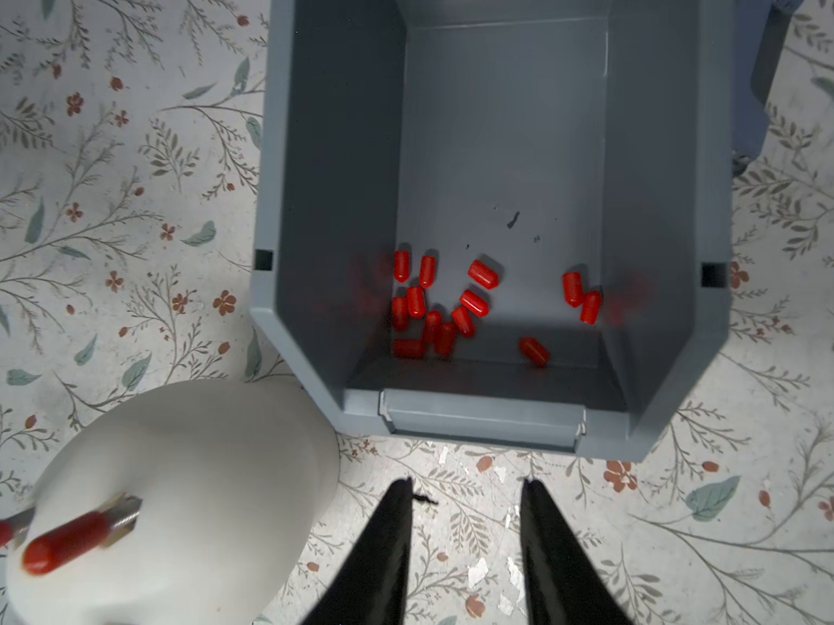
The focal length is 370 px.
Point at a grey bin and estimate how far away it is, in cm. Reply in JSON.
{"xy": [502, 117], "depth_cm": 22.9}
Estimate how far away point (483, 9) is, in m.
0.224
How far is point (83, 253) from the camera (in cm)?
27.1
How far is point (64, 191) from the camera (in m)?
0.275
